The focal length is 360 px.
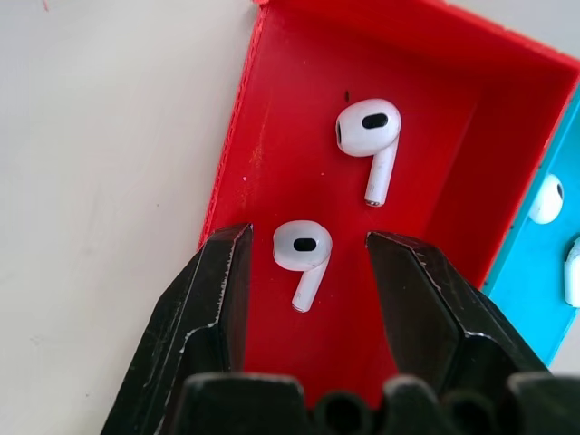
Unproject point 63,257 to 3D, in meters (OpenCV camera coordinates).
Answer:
(-0.067, 0.012, 0.107)

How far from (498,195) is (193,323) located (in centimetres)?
8.2

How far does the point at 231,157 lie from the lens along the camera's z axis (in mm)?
104

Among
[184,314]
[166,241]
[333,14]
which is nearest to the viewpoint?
[184,314]

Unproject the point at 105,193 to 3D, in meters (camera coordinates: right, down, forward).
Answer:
(-0.052, -0.007, 0.104)

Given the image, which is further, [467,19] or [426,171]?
[426,171]

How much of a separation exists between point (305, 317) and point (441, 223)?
5.4 centimetres

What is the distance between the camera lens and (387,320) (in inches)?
3.83

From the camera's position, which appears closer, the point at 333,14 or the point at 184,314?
the point at 184,314

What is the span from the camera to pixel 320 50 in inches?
3.88

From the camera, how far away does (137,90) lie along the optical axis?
9.8cm

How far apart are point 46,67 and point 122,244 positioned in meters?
0.052

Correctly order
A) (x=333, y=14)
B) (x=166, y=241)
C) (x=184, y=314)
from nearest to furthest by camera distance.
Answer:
(x=184, y=314), (x=333, y=14), (x=166, y=241)

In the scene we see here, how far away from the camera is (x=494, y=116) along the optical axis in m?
0.100

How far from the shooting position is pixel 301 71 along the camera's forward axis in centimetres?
9.9

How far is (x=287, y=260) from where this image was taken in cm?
10.4

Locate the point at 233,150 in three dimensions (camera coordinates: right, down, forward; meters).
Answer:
(-0.015, -0.019, 0.104)

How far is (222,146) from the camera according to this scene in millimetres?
104

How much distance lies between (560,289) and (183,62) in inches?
6.02

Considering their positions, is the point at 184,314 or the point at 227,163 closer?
the point at 184,314

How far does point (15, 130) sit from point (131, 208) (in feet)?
0.118

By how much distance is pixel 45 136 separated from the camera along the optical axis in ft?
0.320

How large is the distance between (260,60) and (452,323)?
8.0cm
